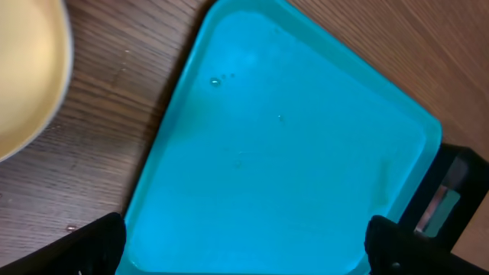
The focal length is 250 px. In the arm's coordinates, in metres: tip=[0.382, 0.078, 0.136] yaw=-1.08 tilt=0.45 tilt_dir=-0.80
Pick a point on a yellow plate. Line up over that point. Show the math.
Yellow plate: at (22, 69)
Where the gripper would land: (176, 127)
Error right in the picture ≈ -0.095 m
Error up in the picture ≈ 0.052 m
Picture right, in the arm's axes = (cos(yaw), sin(yaw)) = (cos(-1.08), sin(-1.08)) = (0.471, -0.882)
Picture up, in the arm's axes = (-sin(yaw), cos(yaw)) = (0.882, 0.471)
Move = error right × picture right + error up × picture up = -0.095 × (0.471, -0.882) + 0.052 × (0.882, 0.471) = (0.001, 0.108) m
Goal = tip + move = (0.382, 0.078) + (0.001, 0.108) = (0.383, 0.186) m
Distance to move = √(0.001² + 0.108²) = 0.108 m
Already lined up (within 0.02 m)? 0.108 ≥ 0.02, so no
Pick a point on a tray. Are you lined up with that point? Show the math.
Tray: at (290, 153)
Where the gripper would land: (176, 127)
Error right in the picture ≈ 0.123 m
Error up in the picture ≈ -0.044 m
Picture right, in the arm's axes = (cos(yaw), sin(yaw)) = (cos(-1.08), sin(-1.08)) = (0.471, -0.882)
Picture up, in the arm's axes = (-sin(yaw), cos(yaw)) = (0.882, 0.471)
Move = error right × picture right + error up × picture up = 0.123 × (0.471, -0.882) + (-0.044) × (0.882, 0.471) = (0.019, -0.129) m
Goal = tip + move = (0.382, 0.078) + (0.019, -0.129) = (0.401, -0.051) m
Distance to move = √(0.019² + (-0.129)²) = 0.130 m
Lined up (within 0.02 m)? 0.130 ≥ 0.02, so no
